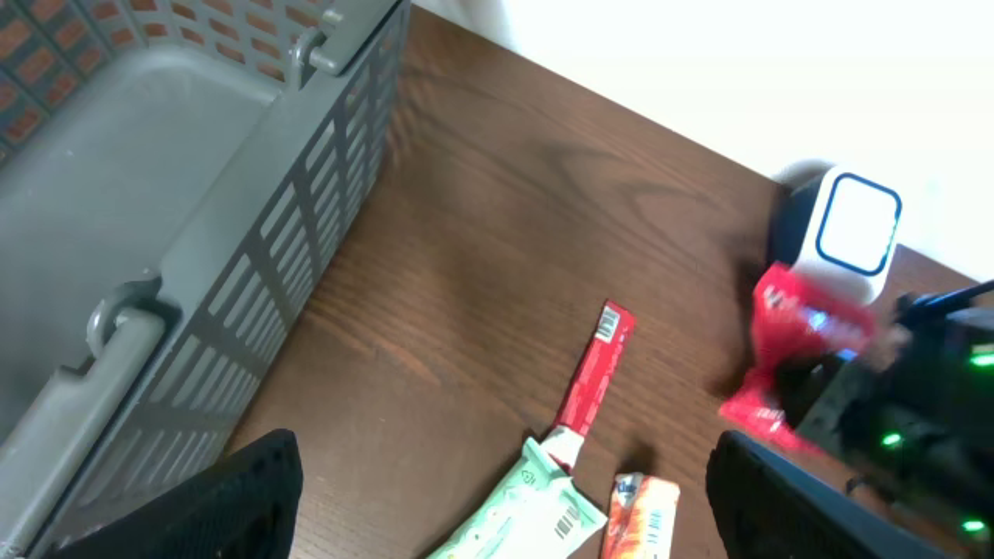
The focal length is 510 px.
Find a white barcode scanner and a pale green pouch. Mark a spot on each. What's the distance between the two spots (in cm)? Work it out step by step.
White barcode scanner: at (833, 233), depth ≈ 45.6 cm
Pale green pouch: at (536, 519), depth ≈ 36.8 cm
Difference in the image plane ≈ 35.2 cm
Depth difference = 45.6 − 36.8 = 8.8 cm
Straight-line distance = √(difference in the image plane² + depth difference²) = √(35.2² + 8.8²) = 36.3 cm
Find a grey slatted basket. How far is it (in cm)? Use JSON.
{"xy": [194, 109], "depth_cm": 42.4}
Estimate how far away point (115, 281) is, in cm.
36.9
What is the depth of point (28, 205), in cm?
37.2
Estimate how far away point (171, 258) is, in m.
0.135
